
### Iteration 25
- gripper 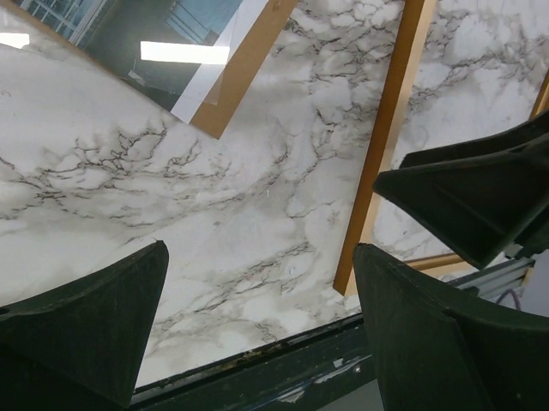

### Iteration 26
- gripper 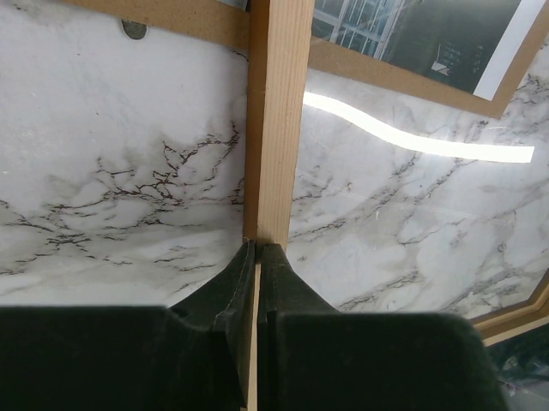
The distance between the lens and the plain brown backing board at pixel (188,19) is 11.3 cm.

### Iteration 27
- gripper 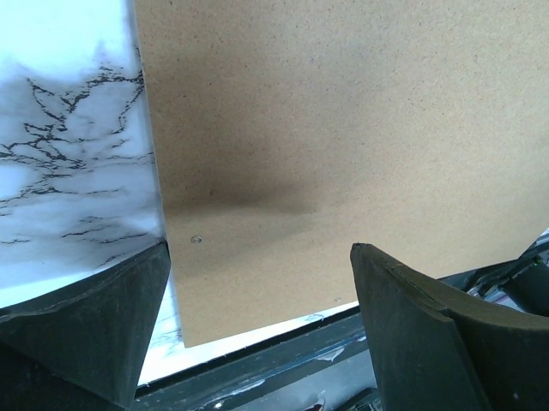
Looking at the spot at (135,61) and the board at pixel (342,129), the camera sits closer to the spot at (135,61).

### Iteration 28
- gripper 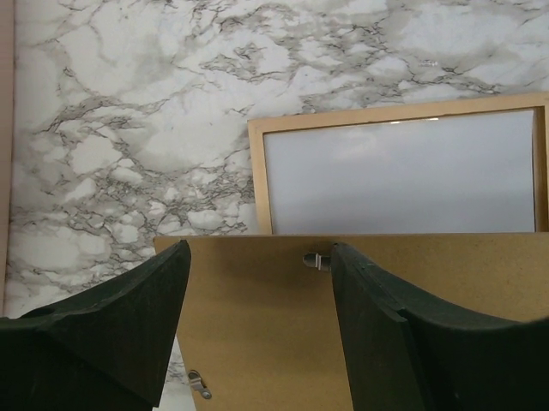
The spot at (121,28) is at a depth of 37.0 cm.
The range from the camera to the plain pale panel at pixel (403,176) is 38.2 cm.

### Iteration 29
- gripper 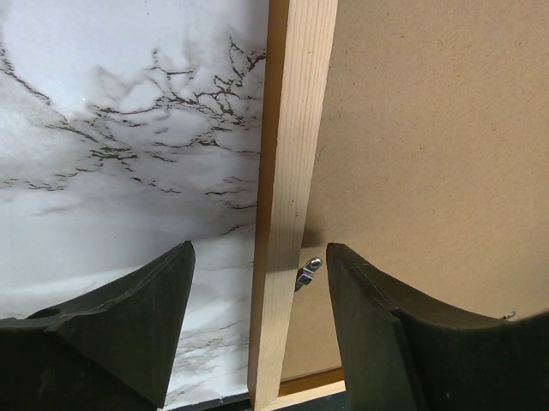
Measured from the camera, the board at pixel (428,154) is 16.0 cm away.

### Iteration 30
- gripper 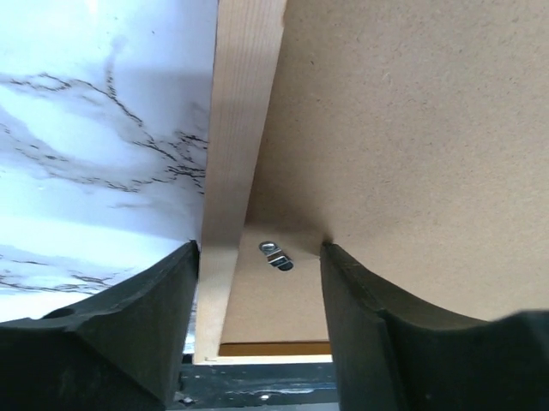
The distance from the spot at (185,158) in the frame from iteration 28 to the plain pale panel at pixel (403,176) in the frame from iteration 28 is 25.0 cm.
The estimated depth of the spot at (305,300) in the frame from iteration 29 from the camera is 19.1 cm.
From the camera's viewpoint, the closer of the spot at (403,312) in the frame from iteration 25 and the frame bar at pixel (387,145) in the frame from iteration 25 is the spot at (403,312) in the frame from iteration 25.
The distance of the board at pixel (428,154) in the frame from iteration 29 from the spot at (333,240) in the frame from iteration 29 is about 6.2 cm.
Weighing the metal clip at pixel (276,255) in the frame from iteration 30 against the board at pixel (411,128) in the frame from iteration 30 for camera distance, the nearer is the board.
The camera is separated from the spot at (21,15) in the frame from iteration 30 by 8.4 cm.
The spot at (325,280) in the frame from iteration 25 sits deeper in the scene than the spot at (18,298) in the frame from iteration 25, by 15.6 cm.
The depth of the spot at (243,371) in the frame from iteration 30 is 29.9 cm.
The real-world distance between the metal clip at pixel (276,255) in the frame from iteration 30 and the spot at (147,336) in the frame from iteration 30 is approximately 8.1 cm.
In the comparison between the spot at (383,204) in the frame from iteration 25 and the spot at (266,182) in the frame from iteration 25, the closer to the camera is the spot at (266,182) in the frame from iteration 25.
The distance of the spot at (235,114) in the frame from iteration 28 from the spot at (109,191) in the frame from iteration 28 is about 16.9 cm.
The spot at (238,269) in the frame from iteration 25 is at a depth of 30.5 cm.
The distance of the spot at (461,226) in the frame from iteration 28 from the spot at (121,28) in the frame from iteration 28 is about 44.4 cm.
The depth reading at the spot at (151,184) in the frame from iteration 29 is 13.0 cm.
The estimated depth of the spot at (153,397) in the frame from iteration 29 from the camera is 9.8 cm.
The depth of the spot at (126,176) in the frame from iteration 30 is 12.5 cm.
